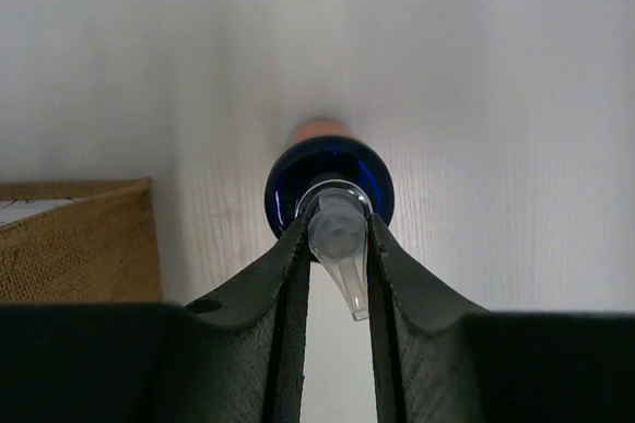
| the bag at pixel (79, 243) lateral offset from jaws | Left by 13 cm. |
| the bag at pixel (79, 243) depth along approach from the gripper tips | 3 cm. |
